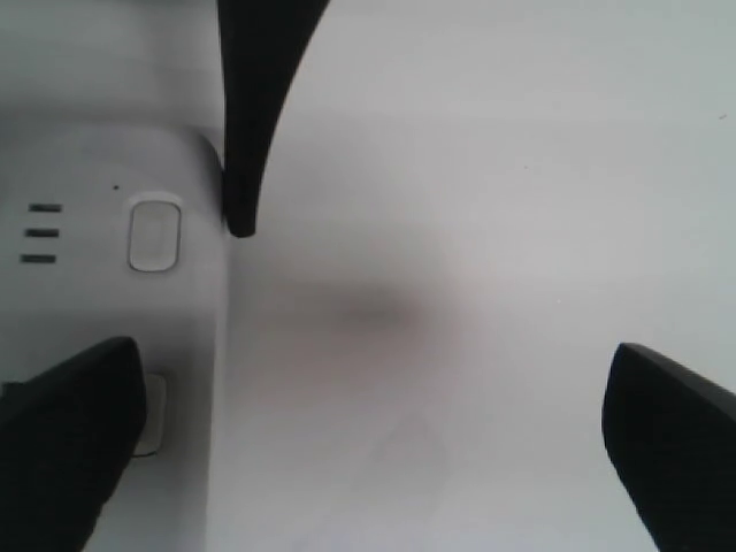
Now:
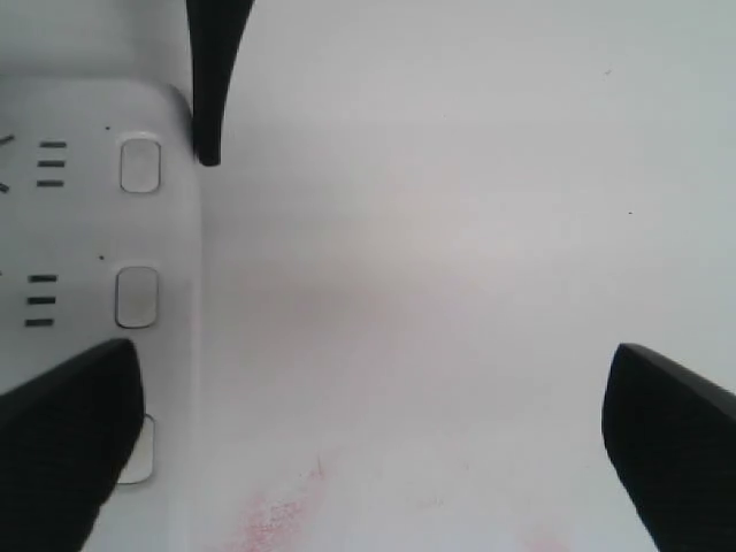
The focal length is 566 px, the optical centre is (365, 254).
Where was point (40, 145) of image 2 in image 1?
[31, 208]
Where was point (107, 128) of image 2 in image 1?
[116, 187]
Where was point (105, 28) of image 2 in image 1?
[126, 54]
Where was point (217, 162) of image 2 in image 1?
[253, 233]
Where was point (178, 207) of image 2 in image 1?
[199, 289]
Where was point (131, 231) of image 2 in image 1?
[137, 321]
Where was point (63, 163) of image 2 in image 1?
[57, 232]
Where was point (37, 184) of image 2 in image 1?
[22, 259]
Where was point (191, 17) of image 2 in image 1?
[227, 60]
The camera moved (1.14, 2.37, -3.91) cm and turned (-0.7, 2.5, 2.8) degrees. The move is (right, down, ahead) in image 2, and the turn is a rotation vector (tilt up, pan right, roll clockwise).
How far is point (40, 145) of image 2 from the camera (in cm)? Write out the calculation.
Same point in image 1: (31, 208)
Lens distortion: small
Corrected for the turn = (31, 208) rotated by (0.7, -2.5, -2.8) degrees = (-6, 217)
Shift in y = 217 − 145 = 72 px
Pixels from centre = 217 − 254 = -37 px
Depth = (focal length × move down − pixels from centre × move ahead) ÷ shift = (566 × 2.37 − (-37) × (-3.91)) ÷ 72 = (1341.42 − 144.67) ÷ 72 = 1196.75 ÷ 72 = 16.6 cm
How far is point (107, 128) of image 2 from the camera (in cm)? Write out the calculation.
Same point in image 1: (116, 187)
Lens distortion: small
Corrected for the turn = (116, 187) rotated by (0.7, -2.5, -2.8) degrees = (82, 192)
Shift in y = 192 − 128 = 64 px
Pixels from centre = 192 − 254 = -62 px
Depth = (focal length × move down − pixels from centre × move ahead) ÷ shift = (566 × 2.37 − (-62) × (-3.91)) ÷ 64 = (1341.42 − 242.42) ÷ 64 = 1099 ÷ 64 = 17.2 cm
